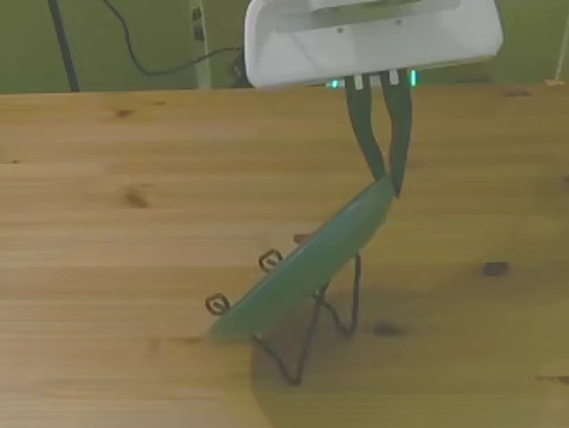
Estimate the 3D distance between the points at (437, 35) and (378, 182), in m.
0.120
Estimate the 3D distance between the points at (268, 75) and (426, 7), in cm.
13.2
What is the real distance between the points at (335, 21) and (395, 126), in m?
0.094
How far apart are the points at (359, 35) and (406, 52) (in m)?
0.038
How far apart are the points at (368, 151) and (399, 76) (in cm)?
6.2
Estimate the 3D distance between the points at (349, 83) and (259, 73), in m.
0.070
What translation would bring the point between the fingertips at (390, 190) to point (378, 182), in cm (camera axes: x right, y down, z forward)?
-1.1, -0.7, -1.0
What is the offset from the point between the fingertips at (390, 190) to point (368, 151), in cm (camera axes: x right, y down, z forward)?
-1.9, -3.1, -0.8
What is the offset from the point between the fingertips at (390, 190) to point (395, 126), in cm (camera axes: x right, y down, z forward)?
0.2, -5.0, -0.9
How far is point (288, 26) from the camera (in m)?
0.522
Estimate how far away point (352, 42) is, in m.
0.516
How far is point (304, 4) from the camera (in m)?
0.523
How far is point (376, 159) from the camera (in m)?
0.517
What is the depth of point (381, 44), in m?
0.513
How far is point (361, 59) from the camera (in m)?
0.515
